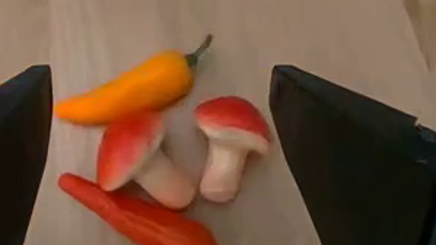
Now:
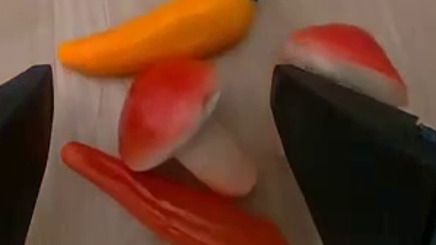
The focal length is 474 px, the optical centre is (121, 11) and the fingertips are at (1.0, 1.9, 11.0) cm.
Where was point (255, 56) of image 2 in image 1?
[196, 106]
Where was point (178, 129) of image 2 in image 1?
[136, 159]
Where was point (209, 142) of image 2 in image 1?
[158, 168]
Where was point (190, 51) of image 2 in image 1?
[144, 106]
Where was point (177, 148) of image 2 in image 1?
[135, 172]
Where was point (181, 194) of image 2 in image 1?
[140, 207]
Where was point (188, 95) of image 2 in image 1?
[143, 136]
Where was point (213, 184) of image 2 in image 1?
[162, 199]
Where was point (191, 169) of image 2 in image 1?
[146, 188]
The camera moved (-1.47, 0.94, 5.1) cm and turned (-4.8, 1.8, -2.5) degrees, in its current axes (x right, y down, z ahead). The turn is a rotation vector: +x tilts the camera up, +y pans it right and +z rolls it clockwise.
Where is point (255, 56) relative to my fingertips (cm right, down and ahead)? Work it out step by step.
Match in image 1: (196, 106)
Lens distortion: small
Corrected for the turn = (196, 106) rotated by (4.8, -1.8, 2.5) degrees = (177, 68)
Disparity in x = 177 − 255 = -78 px
Pixels from centre = 177 − 121 = 56 px
Depth = (focal length × move right − pixels from centre × move ahead) ÷ disparity = (474 × (-1.47) − 56 × 5.1) ÷ (-78) = (-696.78 − 285.6) ÷ (-78) = -982.38 ÷ (-78) = 12.6 cm
Right of the camera = (x − centre x) × depth ÷ focal length = (255 − 121) × 12.6 ÷ 474 = 3.6 cm
Down from the camera = (y − centre y) × depth ÷ focal length = (56 − 11) × 12.6 ÷ 474 = 1.2 cm
From the fingertips = (right, down, depth) − fingertips = (3.6, 1.2, 12.6) − (1.0, 1.9, 11.0) = (2.6, -0.7, 1.6) cm
Between the fingers? no
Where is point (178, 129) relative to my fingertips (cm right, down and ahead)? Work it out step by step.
Match in image 1: (136, 159)
Lens distortion: small
Corrected for the turn = (136, 159) rotated by (4.8, -1.8, 2.5) degrees = (115, 117)
Disparity in x = 115 − 178 = -63 px
Pixels from centre = 115 − 121 = -6 px
Depth = (focal length × move right − pixels from centre × move ahead) ÷ disparity = (474 × (-1.47) − (-6) × 5.1) ÷ (-63) = (-696.78 − (-30.6)) ÷ (-63) = -666.18 ÷ (-63) = 10.6 cm
Right of the camera = (x − centre x) × depth ÷ focal length = (178 − 121) × 10.6 ÷ 474 = 1.3 cm
Down from the camera = (y − centre y) × depth ÷ focal length = (129 − 11) × 10.6 ÷ 474 = 2.6 cm
From the fingertips = (right, down, depth) − fingertips = (1.3, 2.6, 10.6) − (1.0, 1.9, 11.0) = (0.3, 0.7, -0.4) cm
Between the fingers? yes
